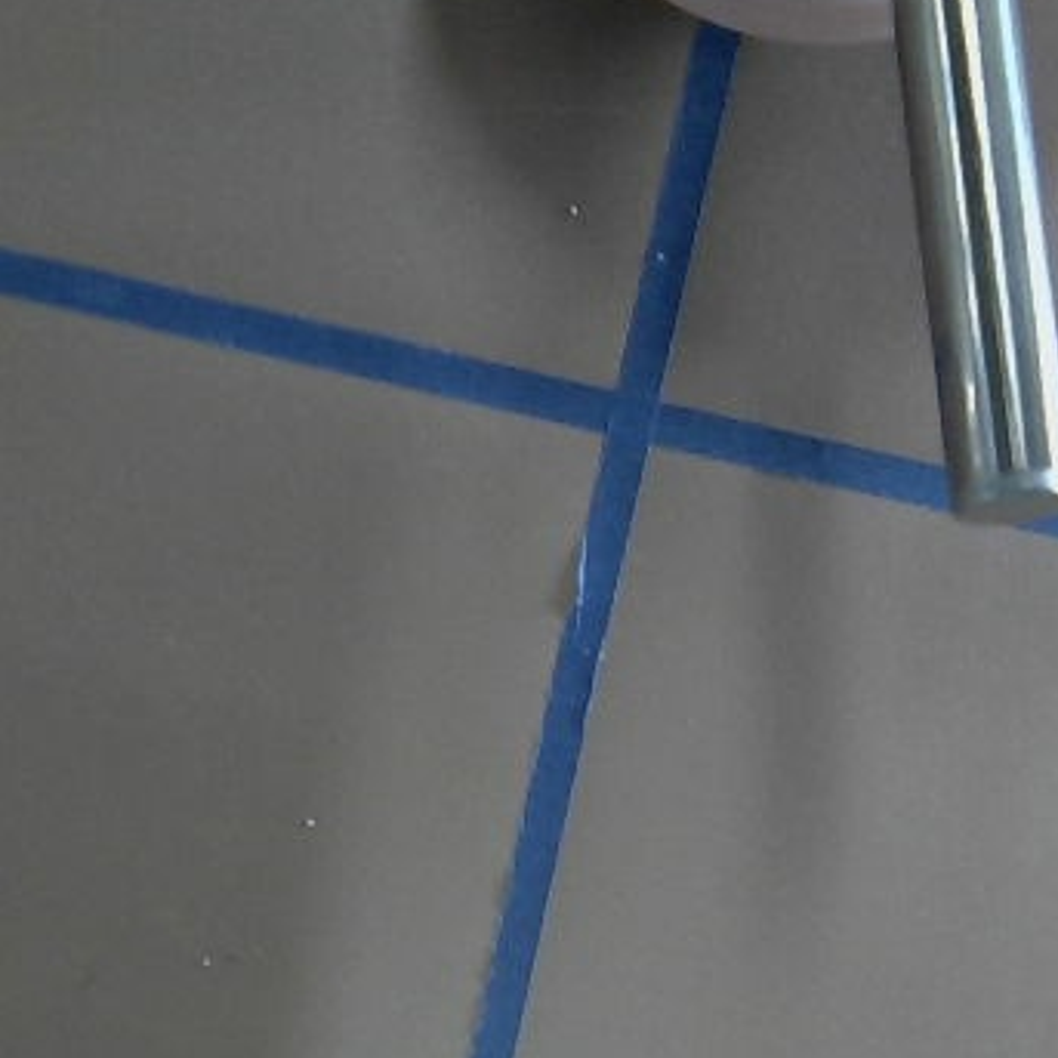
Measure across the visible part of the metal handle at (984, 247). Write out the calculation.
Real size: about 1.8 cm
Edge pixels: (923, 255), (1045, 240)
Size in the image = sqrt((1045 - 923)^2 + (255 - 240)^2) = 123 px
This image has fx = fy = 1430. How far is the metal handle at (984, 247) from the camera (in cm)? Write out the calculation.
Depth = focal length * real size / size in the image = 1430 * 1.8 / 123 = 20.9 cm
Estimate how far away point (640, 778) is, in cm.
32.4
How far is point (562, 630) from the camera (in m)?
0.32
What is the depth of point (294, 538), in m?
0.32
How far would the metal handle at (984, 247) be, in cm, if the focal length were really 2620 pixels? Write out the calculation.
Depth = focal length * real size / size in the image = 2620 * 1.8 / 123 = 38.3 cm
